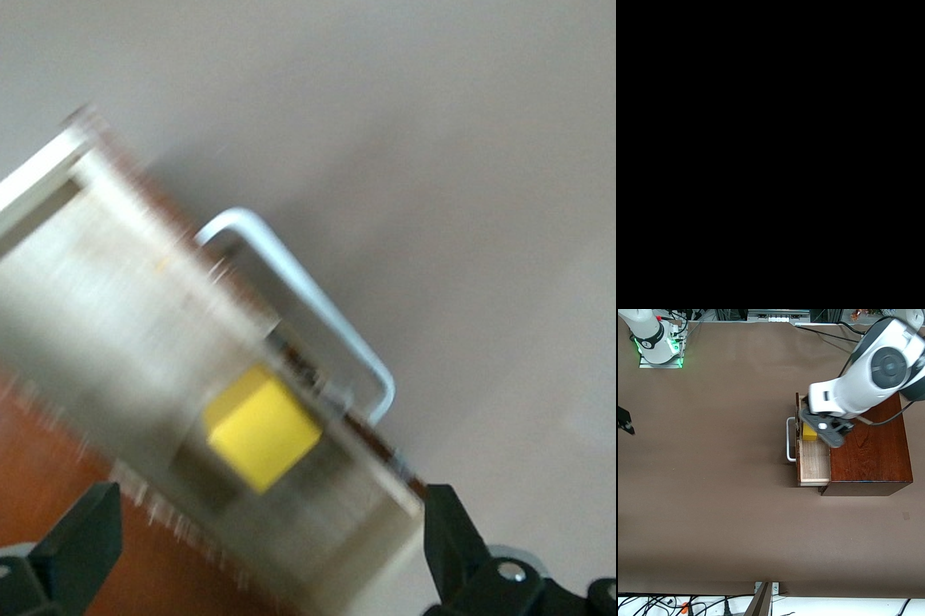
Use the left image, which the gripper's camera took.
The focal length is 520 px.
the handle at (305, 300) forward offset from fingertips along the tool axis ... 0.32 m.
the block at (262, 431) depth along approach from the jaw tips ... 0.13 m.
alignment offset from the gripper's centerline to the handle at (305, 300) ... Right 0.01 m, up 0.04 m.
